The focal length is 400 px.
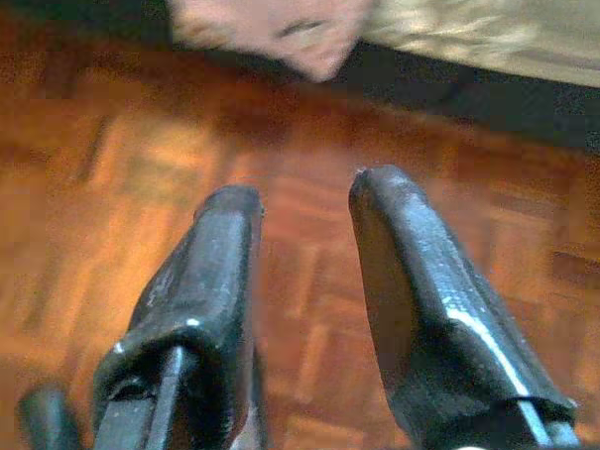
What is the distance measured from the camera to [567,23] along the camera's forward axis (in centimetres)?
47.5

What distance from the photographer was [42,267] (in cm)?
68.4

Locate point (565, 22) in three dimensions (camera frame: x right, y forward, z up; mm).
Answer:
(319, 474, 244)

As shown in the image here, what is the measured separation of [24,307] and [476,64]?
821 millimetres

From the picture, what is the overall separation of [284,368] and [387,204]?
0.67 meters

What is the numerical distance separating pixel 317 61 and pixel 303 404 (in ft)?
1.93

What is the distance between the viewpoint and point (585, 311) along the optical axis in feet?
2.77

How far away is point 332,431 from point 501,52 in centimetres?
65.6

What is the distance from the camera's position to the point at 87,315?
676mm

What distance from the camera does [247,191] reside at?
0.08 m

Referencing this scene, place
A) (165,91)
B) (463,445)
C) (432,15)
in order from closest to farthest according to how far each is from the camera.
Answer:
1. (463,445)
2. (432,15)
3. (165,91)

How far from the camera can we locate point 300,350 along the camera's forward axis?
2.304ft

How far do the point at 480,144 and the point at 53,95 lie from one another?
2.969ft

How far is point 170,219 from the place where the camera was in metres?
0.71

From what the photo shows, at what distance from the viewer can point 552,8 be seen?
0.46 metres

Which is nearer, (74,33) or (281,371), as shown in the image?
(281,371)

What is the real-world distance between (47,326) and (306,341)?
44.5cm

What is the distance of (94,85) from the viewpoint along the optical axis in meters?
0.81

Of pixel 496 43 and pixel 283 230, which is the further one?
pixel 283 230

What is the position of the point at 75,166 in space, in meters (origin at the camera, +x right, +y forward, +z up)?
(-0.428, 0.747, 0.113)

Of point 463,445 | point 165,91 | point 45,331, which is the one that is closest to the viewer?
point 463,445

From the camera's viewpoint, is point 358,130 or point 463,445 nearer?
point 463,445

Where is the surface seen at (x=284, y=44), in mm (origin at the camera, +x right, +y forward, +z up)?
(-26, 606, 279)
